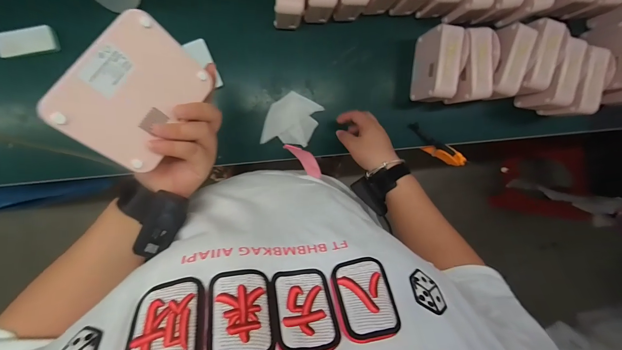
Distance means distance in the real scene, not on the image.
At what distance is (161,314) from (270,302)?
64 mm

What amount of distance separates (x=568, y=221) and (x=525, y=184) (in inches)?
7.67

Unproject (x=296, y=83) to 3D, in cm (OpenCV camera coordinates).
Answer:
(-2.8, -18.4, 59.0)

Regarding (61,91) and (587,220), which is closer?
(61,91)

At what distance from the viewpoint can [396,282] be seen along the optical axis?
8.28 inches

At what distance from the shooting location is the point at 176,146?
29.2 cm

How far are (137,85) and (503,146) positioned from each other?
1.40 meters

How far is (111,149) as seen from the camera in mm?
265

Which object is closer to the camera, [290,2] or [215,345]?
[215,345]

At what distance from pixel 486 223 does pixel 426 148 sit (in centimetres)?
109.3

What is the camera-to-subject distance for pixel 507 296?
1.139 ft

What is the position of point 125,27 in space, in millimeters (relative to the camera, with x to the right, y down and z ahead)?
(-162, -129, 257)

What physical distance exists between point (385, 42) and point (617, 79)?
0.44 metres

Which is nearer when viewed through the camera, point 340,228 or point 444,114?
point 340,228

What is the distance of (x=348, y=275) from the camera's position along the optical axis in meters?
0.21

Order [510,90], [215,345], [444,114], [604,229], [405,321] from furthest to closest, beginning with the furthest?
[604,229], [444,114], [510,90], [405,321], [215,345]

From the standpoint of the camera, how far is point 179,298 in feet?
0.58

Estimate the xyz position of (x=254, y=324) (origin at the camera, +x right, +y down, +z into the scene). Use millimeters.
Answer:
(-34, 89, 175)

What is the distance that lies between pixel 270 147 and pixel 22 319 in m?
0.42

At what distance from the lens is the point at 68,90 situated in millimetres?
237

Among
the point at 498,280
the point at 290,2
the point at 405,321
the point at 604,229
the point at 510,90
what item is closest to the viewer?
the point at 405,321

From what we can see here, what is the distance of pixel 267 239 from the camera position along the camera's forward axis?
0.755ft

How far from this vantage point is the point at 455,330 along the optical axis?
201 millimetres
